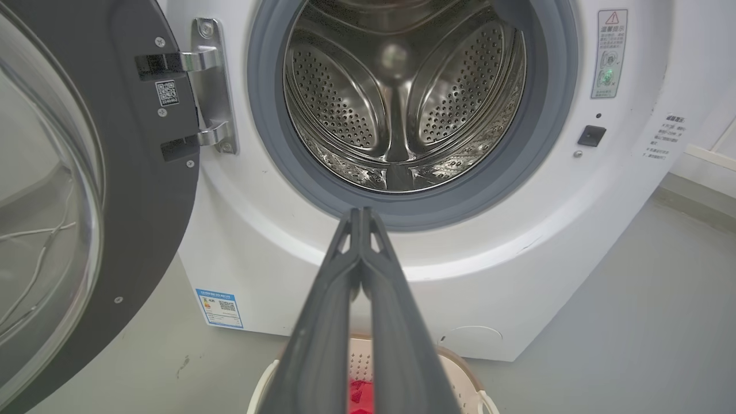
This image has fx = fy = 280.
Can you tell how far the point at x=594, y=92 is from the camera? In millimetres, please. About 278 mm
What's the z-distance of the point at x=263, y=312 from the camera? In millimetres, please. About 501 mm
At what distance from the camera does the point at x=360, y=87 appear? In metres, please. About 0.662 m
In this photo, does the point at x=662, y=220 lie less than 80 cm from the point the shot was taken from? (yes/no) No
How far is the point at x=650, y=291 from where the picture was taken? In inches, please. About 29.9 in
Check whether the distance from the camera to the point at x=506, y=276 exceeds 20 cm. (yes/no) Yes
